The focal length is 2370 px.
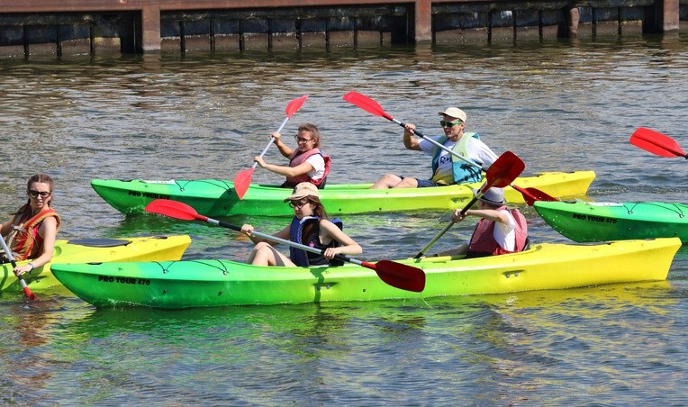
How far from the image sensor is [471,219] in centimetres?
2342

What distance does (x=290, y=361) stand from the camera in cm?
1516

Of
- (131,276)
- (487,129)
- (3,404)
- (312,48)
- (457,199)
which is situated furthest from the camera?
(312,48)

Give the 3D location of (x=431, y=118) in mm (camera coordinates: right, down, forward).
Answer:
(1278, -1239, 34500)

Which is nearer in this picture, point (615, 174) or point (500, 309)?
point (500, 309)

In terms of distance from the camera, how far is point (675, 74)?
41594 mm

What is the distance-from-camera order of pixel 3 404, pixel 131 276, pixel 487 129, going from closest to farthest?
pixel 3 404
pixel 131 276
pixel 487 129

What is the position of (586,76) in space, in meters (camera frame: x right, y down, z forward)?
(4.25, -2.22, 41.53)

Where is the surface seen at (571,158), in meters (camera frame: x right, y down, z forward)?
(2.79, -0.55, 29.08)

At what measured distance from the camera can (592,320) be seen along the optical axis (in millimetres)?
16781

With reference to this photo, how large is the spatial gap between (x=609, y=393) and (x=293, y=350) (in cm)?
243

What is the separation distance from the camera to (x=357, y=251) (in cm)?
1692

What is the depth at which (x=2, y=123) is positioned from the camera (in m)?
33.0

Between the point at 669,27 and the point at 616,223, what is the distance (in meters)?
30.9

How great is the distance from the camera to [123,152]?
2989cm

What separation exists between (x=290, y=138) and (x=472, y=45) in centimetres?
1797

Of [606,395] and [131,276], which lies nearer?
[606,395]

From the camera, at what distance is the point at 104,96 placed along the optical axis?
37.7 metres

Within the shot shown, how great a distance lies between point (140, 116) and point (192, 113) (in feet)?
3.17

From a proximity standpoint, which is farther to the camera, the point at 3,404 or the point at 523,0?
the point at 523,0

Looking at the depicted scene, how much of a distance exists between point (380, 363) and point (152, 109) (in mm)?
21187

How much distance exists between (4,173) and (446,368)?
13004mm

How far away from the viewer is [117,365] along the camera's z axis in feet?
49.3
